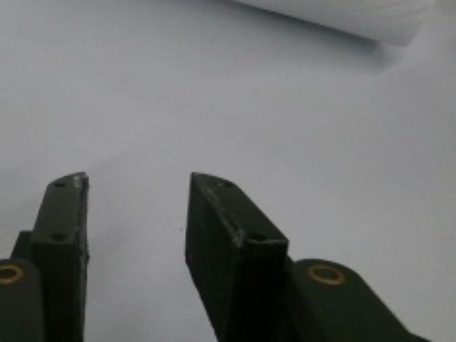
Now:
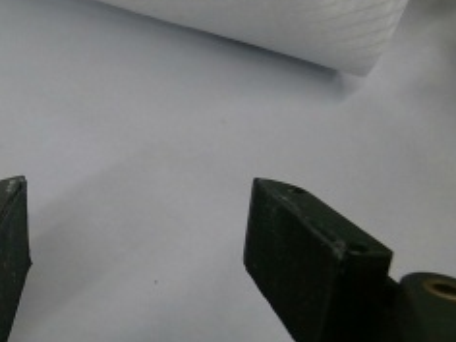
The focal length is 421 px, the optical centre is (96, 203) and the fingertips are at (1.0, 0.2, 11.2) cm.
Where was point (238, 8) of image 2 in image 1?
out of view
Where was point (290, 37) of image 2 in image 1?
[326, 7]
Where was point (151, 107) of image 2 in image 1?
[186, 79]
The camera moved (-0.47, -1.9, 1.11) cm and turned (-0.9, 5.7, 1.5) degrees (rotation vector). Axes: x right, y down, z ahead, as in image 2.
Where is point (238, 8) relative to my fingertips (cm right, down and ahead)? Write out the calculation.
Same point in image 1: out of view, so can't triangulate
Depth by eye ≈ 17.6 cm
Right of the camera = (x − centre x) × depth / focal length = (238 − 96) × 17.6 / 421 = 5.9 cm
Down from the camera = (y − centre y) × depth / focal length = (8 − 203) × 17.6 / 421 = -8.2 cm
Offset = (right, down, depth) − fingertips = (5.9, -8.2, 17.6) − (1.0, 0.2, 11.2) = (4.9, -8.4, 6.4) cm
Between the fingers? no
